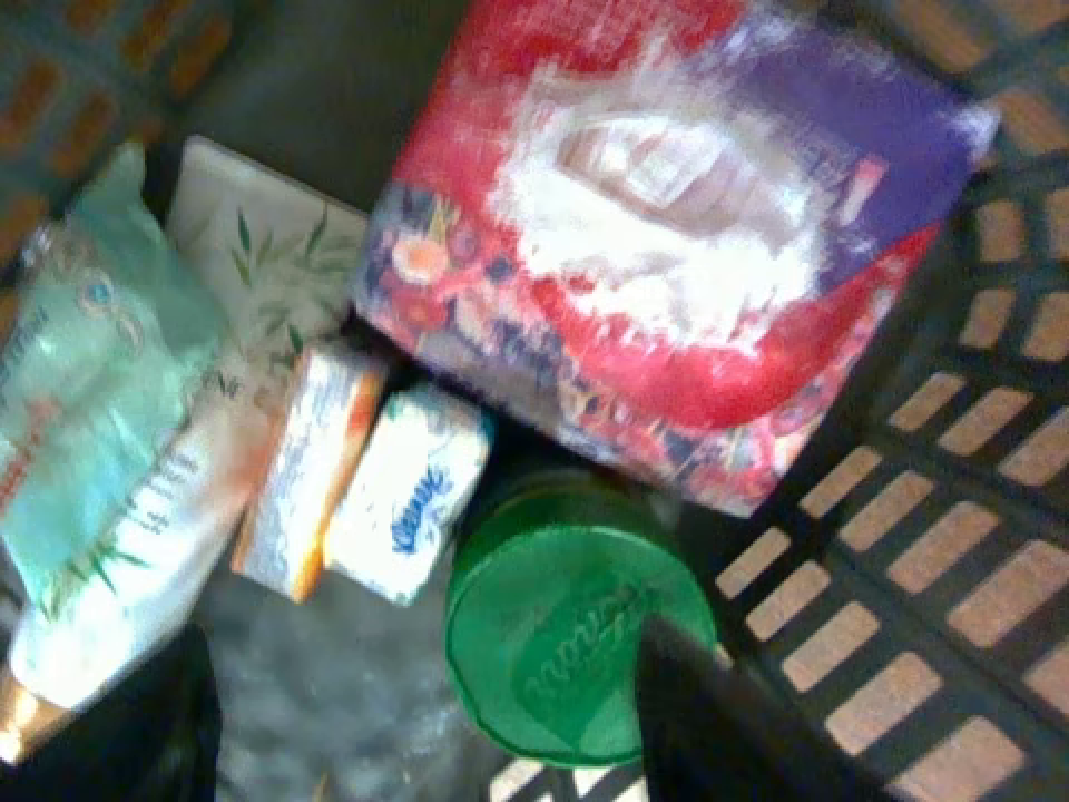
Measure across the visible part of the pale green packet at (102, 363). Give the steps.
Real size ≈ 12.0 cm
Edge pixels: (30, 598), (148, 215)
Size in pixels = √((148 − 30)² + (598 − 215)²) = 401 px
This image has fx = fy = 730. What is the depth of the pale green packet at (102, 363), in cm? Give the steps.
Depth = focal length × real size ÷ size in pixels = 730 × 12.0 ÷ 401 = 21.8 cm
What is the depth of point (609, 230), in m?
0.177
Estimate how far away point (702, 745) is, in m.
0.070
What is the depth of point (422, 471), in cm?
18.0
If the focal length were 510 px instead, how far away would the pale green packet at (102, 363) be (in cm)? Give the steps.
Depth = focal length × real size ÷ size in pixels = 510 × 12.0 ÷ 401 = 15.3 cm
